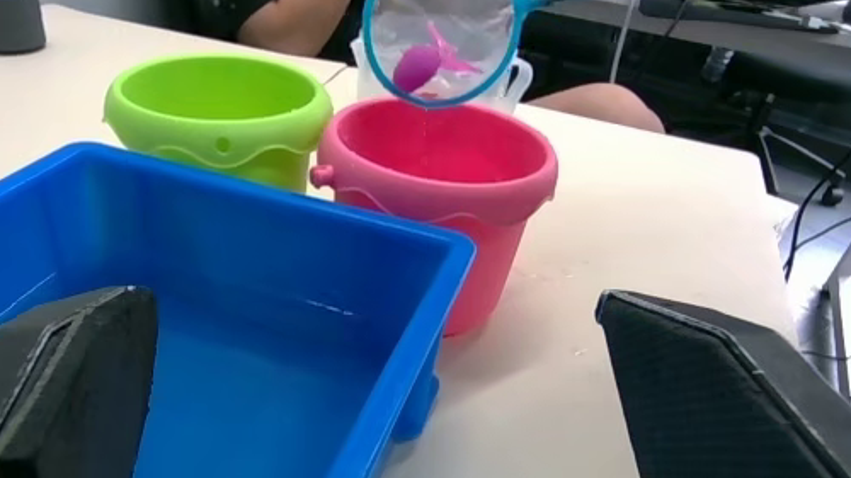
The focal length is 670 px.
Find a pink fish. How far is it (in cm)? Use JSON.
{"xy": [421, 60], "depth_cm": 33.7}
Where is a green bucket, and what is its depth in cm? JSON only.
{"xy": [220, 133], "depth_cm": 33.1}
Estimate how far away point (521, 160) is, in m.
0.356
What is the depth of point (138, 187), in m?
0.330
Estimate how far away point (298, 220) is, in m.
0.307
